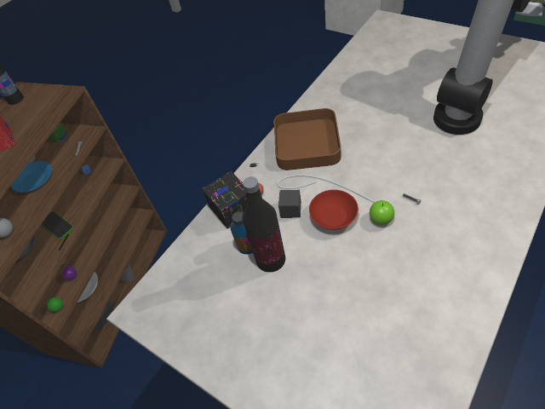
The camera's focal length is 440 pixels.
<question>Give the depth of the point at (x=325, y=160) relative to the camera. Reply in plain English.</question>
<answer>The range from the camera to the point at (x=325, y=160) is 1.252 meters.</answer>
<question>Guess how far the box at (x=226, y=197) is from the lens. Reply in plain English.</question>
<answer>The range from the camera to the box at (x=226, y=197) is 1.139 meters.</answer>
<question>Tell me how far into the scene the block at (x=289, y=204) sits, measured from the camera. Reply in plain English.</question>
<answer>The range from the camera to the block at (x=289, y=204) is 1.135 meters.</answer>
